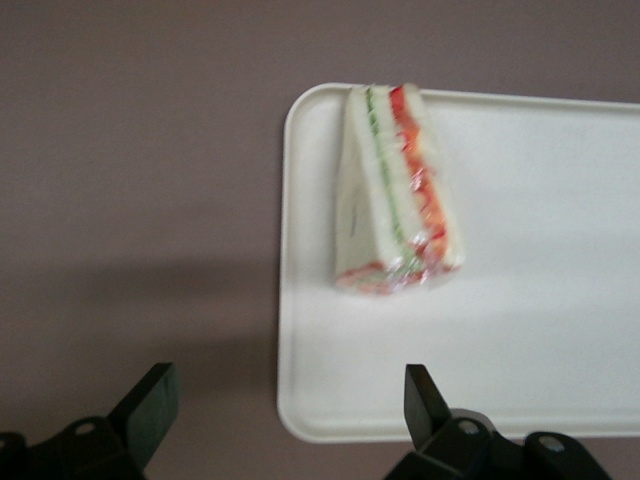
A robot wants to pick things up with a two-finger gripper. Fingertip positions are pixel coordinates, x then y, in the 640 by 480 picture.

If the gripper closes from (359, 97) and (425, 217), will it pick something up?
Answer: No

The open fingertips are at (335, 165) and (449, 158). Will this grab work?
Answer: Yes

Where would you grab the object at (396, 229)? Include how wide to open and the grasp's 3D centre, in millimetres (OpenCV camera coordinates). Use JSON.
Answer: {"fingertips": [[334, 171], [461, 188]], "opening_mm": 83, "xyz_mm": [48, -41, 245]}

